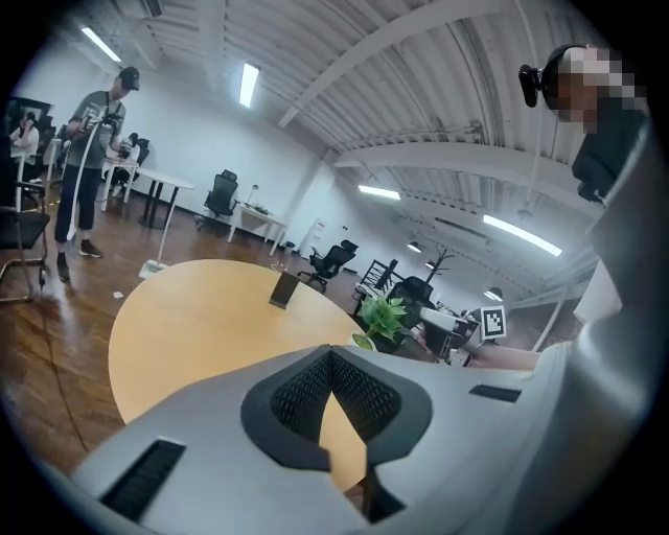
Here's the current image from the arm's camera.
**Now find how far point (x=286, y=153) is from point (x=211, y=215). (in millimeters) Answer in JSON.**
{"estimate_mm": 2306}

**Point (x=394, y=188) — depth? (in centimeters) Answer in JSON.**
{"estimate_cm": 407.4}

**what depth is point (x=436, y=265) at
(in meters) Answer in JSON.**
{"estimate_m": 2.087}

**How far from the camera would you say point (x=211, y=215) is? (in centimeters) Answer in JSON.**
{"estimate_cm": 306.6}

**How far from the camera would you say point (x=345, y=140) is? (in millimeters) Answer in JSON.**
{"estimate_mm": 2971}

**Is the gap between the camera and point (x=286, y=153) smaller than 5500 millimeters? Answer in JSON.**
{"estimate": true}

